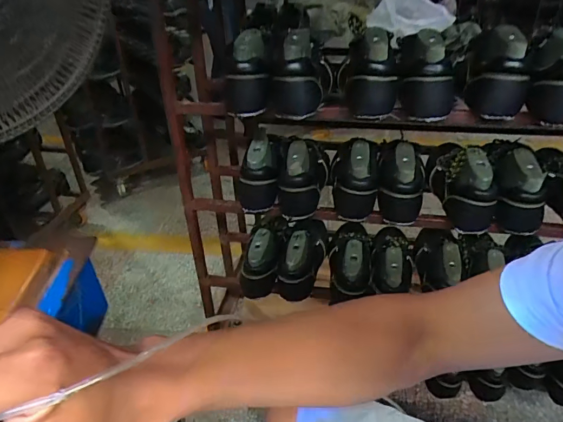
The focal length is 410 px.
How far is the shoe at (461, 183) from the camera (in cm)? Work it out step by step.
Opposite edges: (462, 147), (462, 233)
Physical size across the view ≈ 16.4 cm
Size in pixels = 233 - 147 = 86 px
Depth = focal length × physical size / size in pixels = 410 × 16.4 / 86 = 78.2 cm
